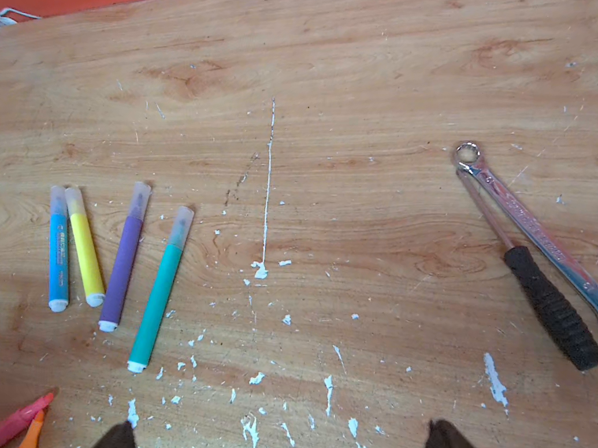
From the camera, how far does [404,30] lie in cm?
38.6

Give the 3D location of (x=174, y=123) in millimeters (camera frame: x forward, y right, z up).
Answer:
(417, -138, 104)

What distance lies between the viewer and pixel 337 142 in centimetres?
35.0

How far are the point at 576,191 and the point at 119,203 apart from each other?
1.283 feet

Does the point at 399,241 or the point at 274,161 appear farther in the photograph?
the point at 274,161

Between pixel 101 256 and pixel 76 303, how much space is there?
45 millimetres

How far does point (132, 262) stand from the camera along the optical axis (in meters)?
0.35

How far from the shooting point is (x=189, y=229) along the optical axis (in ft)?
1.14

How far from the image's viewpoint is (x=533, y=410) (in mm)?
233

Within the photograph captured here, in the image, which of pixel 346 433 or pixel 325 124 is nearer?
pixel 346 433

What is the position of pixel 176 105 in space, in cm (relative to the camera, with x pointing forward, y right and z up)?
(42.7, -13.8, 12.4)

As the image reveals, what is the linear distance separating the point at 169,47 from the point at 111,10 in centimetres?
16.5

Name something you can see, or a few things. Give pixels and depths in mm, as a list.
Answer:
- combination wrench (549,245): 265 mm
- blue pen (58,256): 362 mm
- dark-handled screwdriver (543,292): 242 mm

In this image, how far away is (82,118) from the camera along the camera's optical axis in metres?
0.46

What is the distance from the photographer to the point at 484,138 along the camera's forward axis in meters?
0.32

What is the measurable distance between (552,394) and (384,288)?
0.11 metres

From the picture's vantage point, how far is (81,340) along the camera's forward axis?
32.9cm

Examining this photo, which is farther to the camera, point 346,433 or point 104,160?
point 104,160
